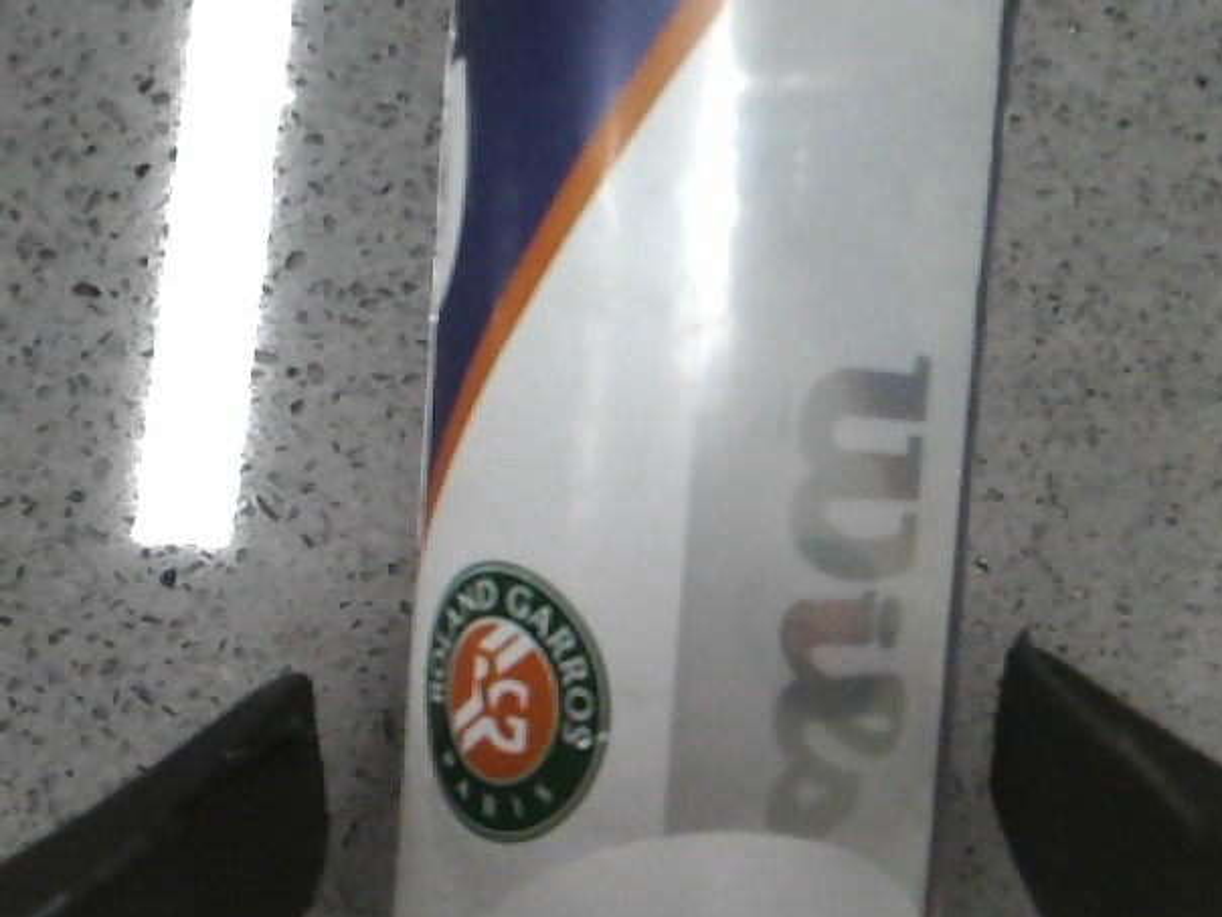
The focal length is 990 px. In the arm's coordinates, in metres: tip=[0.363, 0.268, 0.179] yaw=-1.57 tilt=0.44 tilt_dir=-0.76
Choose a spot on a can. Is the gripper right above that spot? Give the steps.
Can: pixel (713, 237)
Going straight down, the gripper lands at: (666, 736)
Offset right in the image ≈ 0.001 m
Offset up in the image ≈ 0.054 m
Image right, in the arm's axes = (cos(yaw), sin(yaw)) = (cos(-1.57), sin(-1.57)) = (0.001, -1.000)
Image up, in the arm's axes = (-sin(yaw), cos(yaw)) = (1.000, 0.001)
Move = offset right × image right + offset up × image up = 0.001 × (0.001, -1.000) + 0.054 × (1.000, 0.001) = (0.054, -0.001) m
New position = tip + move = (0.363, 0.268) + (0.054, -0.001) = (0.417, 0.267) m
Distance to move = √(0.054² + (-0.001)²) = 0.054 m
Lined up (within 0.02 m)? 0.054 ≥ 0.02, so no
